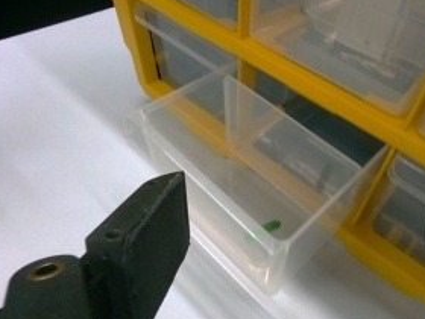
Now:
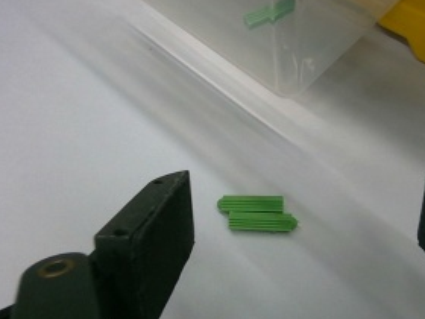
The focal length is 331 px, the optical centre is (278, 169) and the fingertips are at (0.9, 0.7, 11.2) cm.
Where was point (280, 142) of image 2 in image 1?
[262, 312]
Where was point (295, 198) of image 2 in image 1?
out of view
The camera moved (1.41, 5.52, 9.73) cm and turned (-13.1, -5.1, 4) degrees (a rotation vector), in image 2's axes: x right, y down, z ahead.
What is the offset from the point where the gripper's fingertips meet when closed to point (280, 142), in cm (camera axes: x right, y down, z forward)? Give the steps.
Match in image 1: (262, 312)
Lens distortion: small
Corrected for the turn = (262, 312) rotated by (13.1, 5.1, -4) degrees = (298, 229)
Disparity in y = 229 - 142 = 87 px
Pixels from centre = 229 - 169 = 60 px
Depth = (focal length * move down - pixels from centre * move ahead) / disparity = (331 * 5.52 - 60 * 9.73) / 87 = (1827.12 - 583.8) / 87 = 1243.32 / 87 = 14.3 cm
Right of the camera = (x - centre x) * depth / focal length = (280 - 278) * 14.3 / 331 = 0.1 cm
Down from the camera = (y - centre y) * depth / focal length = (142 - 169) * 14.3 / 331 = -1.2 cm
From the fingertips = (right, down, depth) - fingertips = (0.1, -1.2, 14.3) - (0.9, 0.7, 11.2) = (-0.8, -1.9, 3.1) cm
Between the fingers? no
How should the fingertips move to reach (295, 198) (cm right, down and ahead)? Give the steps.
Match in image 1: out of view, so can't triangulate
Depth by eye ~ 13.0 cm
Right of the camera = (x - centre x) * depth / focal length = (295 - 278) * 13.0 / 331 = 0.7 cm
Down from the camera = (y - centre y) * depth / focal length = (198 - 169) * 13.0 / 331 = 1.1 cm
From the fingertips = (right, down, depth) - fingertips = (0.7, 1.1, 13.0) - (0.9, 0.7, 11.2) = (-0.2, 0.4, 1.8) cm
Between the fingers? no
